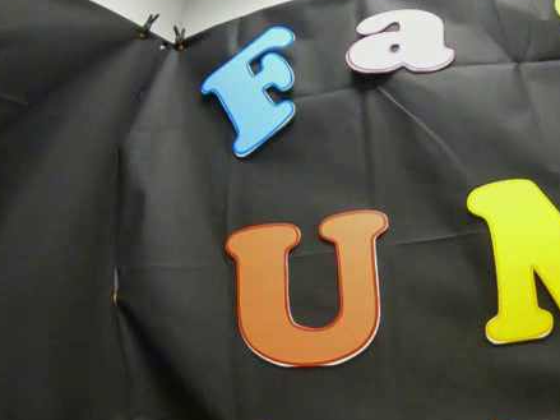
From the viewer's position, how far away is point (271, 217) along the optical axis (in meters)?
0.746

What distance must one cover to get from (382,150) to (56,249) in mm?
624

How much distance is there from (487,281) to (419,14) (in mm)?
659

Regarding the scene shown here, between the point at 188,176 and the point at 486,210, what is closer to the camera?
the point at 486,210

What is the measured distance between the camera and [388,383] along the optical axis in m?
0.563

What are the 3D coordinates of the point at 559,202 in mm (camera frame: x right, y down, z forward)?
(442, -27, 545)

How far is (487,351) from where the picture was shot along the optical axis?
52.4 centimetres

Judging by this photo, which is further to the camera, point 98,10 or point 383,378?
point 98,10

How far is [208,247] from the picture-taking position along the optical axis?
756 mm

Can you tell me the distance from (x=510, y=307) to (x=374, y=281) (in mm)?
225

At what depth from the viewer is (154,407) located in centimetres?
64.4

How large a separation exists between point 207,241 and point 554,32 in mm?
858

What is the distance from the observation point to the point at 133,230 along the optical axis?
763 mm

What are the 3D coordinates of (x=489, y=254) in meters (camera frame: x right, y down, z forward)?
(0.324, 0.075, 0.572)

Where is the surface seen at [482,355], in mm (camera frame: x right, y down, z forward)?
(301, 250, 525)

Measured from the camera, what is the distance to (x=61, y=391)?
1.905ft

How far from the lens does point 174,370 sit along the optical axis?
659mm

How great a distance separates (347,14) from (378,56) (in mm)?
197

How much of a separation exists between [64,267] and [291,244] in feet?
1.396

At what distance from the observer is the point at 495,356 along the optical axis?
0.516 meters
